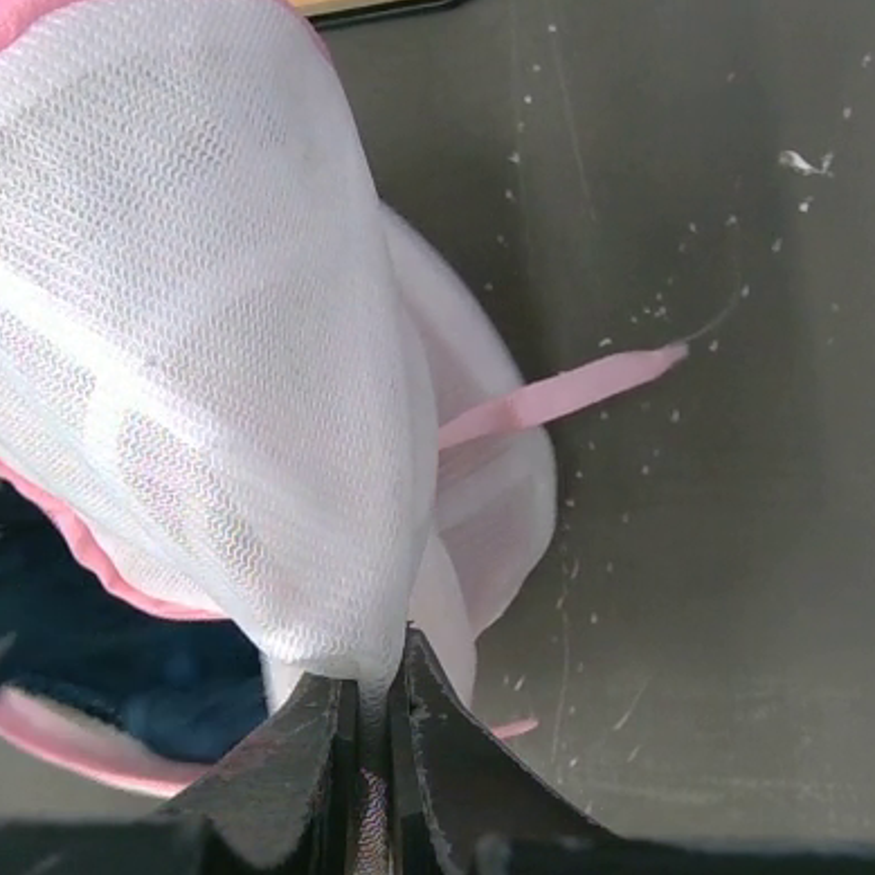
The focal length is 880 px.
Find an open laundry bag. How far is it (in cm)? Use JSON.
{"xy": [136, 273], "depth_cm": 10.2}
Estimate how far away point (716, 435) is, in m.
0.236
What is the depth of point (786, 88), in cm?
22.3
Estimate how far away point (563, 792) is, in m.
0.265
